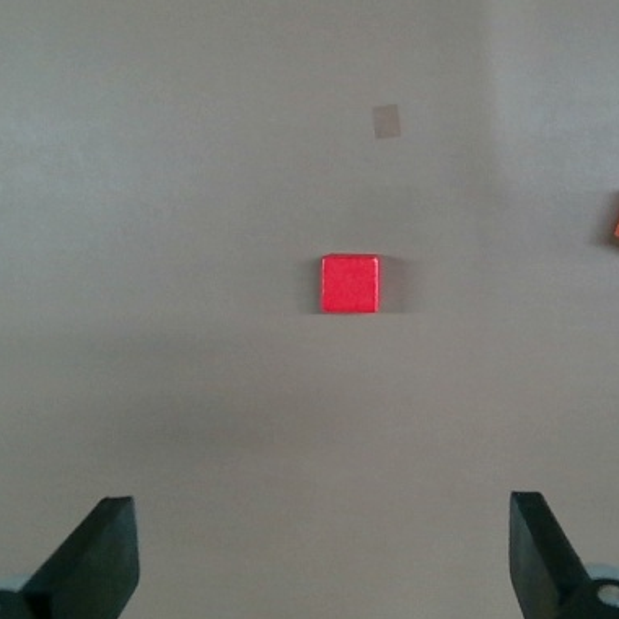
Q: Guess how far the red block at pixel (349, 276) is from the lens.
A: 21.7 inches, roughly.
Q: To pick up the red block at pixel (349, 276), how wide is it across?
A: Close to 2.0 inches.
